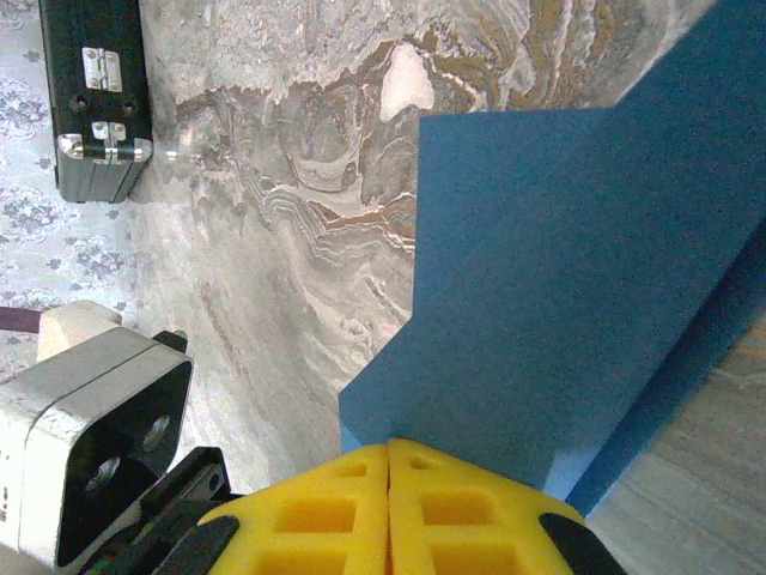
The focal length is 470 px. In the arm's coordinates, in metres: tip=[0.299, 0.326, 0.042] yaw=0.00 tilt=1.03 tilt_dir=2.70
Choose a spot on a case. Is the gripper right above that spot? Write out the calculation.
Case: pixel (90, 96)
Spot straight below the gripper: (477, 437)
Offset right in the image ≈ -0.349 m
Offset up in the image ≈ 0.168 m
Image right, in the arm's axes = (cos(yaw), sin(yaw)) = (cos(0.00), sin(0.00)) = (1.000, 0.000)
Image up, in the arm's axes = (-sin(yaw), cos(yaw)) = (0.000, 1.000)
Move = offset right * image right + offset up * image up = -0.349 * (1.000, 0.000) + 0.168 * (0.000, 1.000) = (-0.349, 0.168) m
Goal = tip + move = (0.299, 0.326) + (-0.349, 0.168) = (-0.050, 0.494) m
Distance to move = sqrt((-0.349)^2 + 0.168^2) = 0.387 m
Lined up (within 0.02 m)? 0.387 >= 0.02, so no
